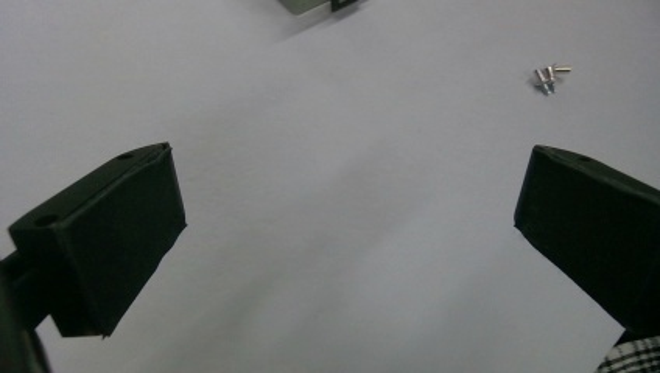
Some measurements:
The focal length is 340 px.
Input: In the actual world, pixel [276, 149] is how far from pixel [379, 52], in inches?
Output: The real-world distance between pixel [276, 149] and pixel [379, 52] is approximately 4.0 in.
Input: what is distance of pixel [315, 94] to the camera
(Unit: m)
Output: The distance from the camera to pixel [315, 94] is 0.207 m.
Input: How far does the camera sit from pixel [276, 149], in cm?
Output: The distance from the camera to pixel [276, 149] is 19.0 cm.
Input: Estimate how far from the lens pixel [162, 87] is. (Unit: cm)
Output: The camera sees pixel [162, 87] at a depth of 19.9 cm.
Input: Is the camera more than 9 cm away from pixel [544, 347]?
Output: Yes
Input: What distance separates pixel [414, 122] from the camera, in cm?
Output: Pixel [414, 122] is at a depth of 20.6 cm.
